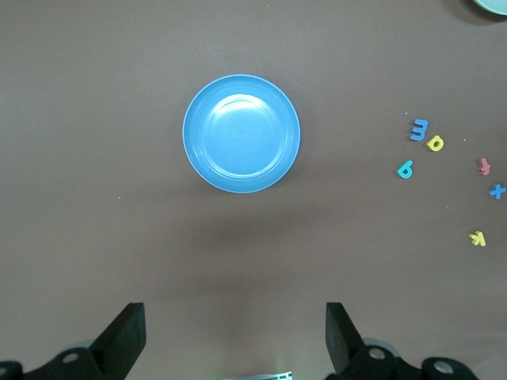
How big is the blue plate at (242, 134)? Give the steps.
True size ≈ 19.8 cm
Edges: (199, 91), (283, 175)
Apparent size = sqrt((283 - 199)^2 + (175 - 91)^2) = 119 px
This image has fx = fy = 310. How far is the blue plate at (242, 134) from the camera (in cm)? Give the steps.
Depth = focal length * true size / apparent size = 310 * 19.8 / 119 = 51.6 cm
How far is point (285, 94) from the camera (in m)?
0.525
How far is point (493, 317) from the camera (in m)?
0.656
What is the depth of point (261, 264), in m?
0.604
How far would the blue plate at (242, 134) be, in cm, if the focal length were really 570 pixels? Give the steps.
Depth = focal length * true size / apparent size = 570 * 19.8 / 119 = 94.8 cm
